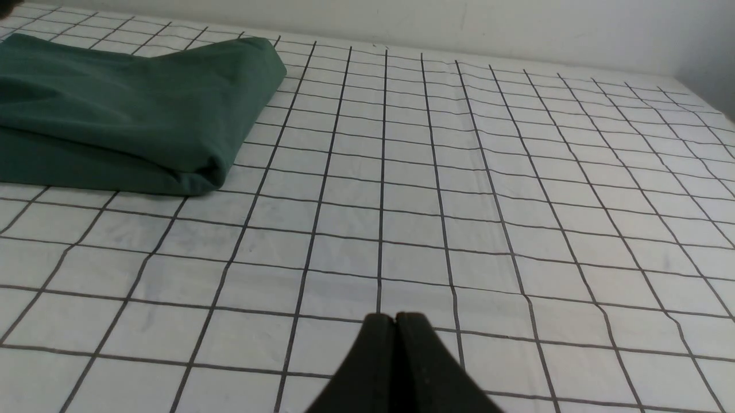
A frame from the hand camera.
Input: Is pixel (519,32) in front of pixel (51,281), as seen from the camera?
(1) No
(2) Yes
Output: 1
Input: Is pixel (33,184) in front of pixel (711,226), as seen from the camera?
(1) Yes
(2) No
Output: 1
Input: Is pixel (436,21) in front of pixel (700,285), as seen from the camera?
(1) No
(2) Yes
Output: 1
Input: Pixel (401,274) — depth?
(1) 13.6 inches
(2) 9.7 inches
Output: 1
